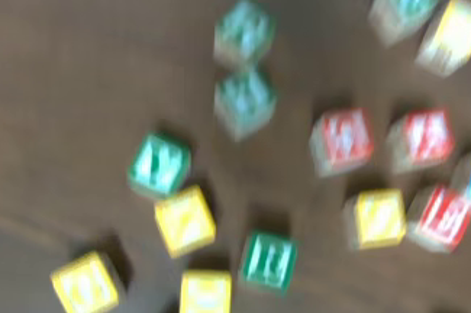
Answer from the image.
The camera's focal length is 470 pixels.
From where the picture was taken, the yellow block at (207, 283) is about 11.2 inches away.
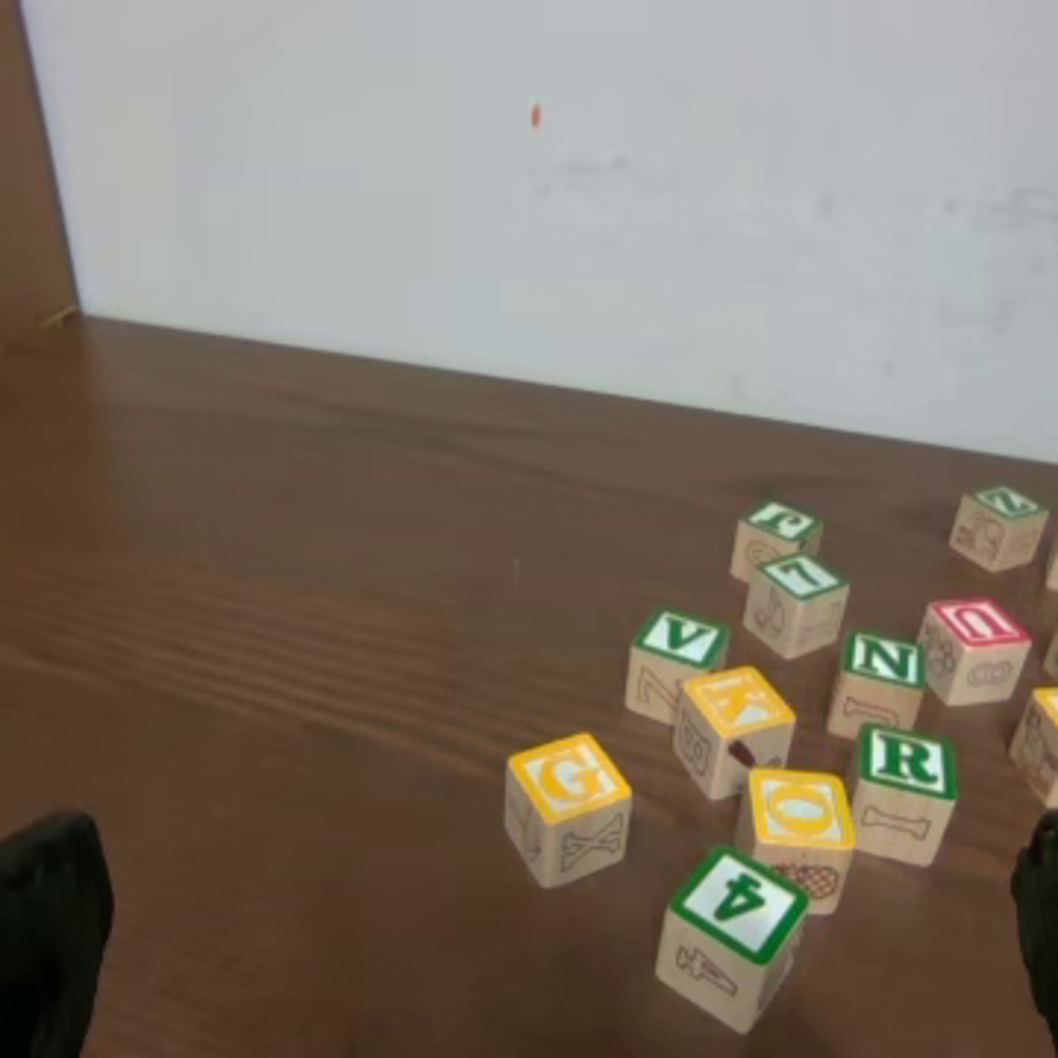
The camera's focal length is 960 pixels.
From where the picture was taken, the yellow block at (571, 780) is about 11.6 inches away.
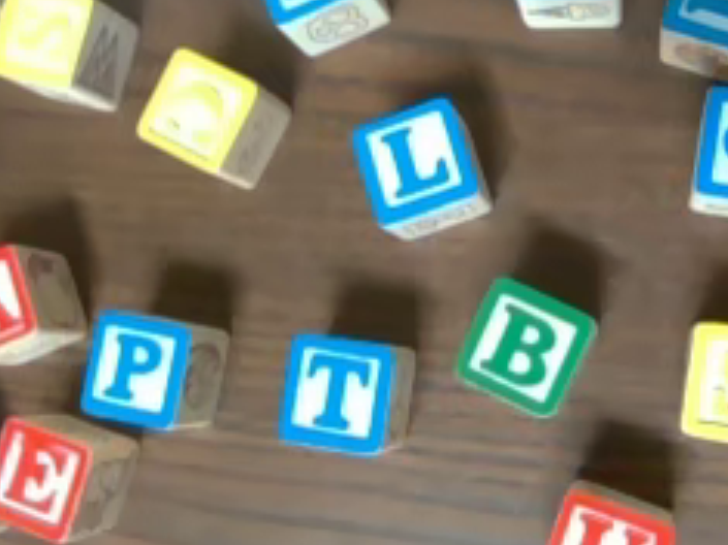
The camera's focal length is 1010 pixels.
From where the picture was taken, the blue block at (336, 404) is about 11.1 inches away.
